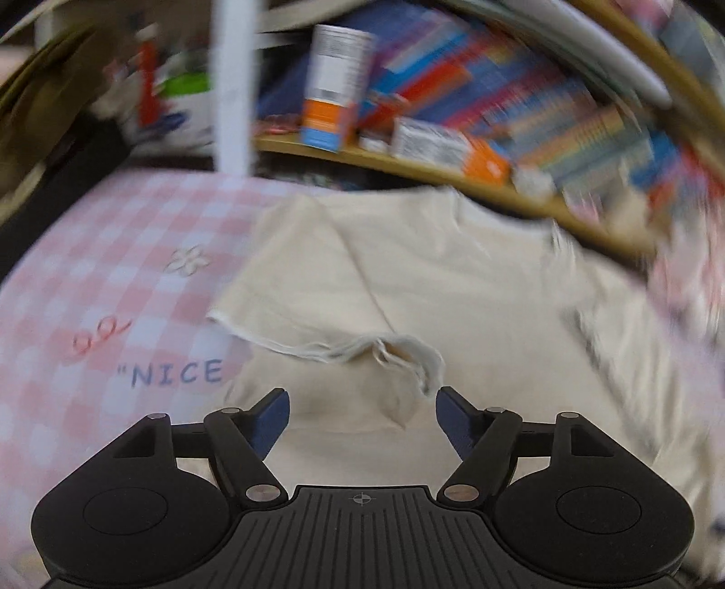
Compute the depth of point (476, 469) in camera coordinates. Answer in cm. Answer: 6.8 centimetres.
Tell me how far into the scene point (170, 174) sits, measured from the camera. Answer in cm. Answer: About 34.4 centimetres.
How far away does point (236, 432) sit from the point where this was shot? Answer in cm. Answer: Around 8.3 centimetres.
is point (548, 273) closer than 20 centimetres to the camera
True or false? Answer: false
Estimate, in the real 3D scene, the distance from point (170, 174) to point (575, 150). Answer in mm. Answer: Roughly 548 millimetres in a straight line.
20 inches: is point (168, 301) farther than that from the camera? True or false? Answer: false
